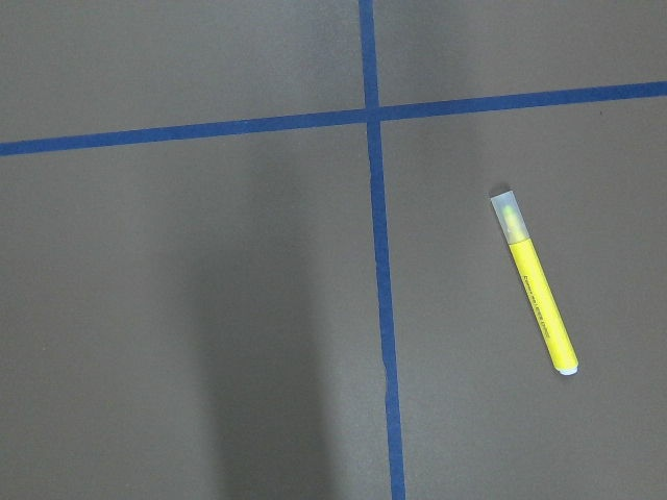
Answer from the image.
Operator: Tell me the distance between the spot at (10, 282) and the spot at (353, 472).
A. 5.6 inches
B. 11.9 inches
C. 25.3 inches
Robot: B. 11.9 inches
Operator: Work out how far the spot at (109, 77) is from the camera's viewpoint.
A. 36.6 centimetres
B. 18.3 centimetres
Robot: A. 36.6 centimetres
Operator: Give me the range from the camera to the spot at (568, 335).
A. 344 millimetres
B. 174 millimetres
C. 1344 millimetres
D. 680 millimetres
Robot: A. 344 millimetres
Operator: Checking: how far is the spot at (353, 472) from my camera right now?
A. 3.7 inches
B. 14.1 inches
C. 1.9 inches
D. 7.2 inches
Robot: B. 14.1 inches
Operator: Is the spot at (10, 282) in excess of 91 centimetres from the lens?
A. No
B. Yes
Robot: A. No
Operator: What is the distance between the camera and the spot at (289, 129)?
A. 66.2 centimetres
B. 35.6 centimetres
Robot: B. 35.6 centimetres
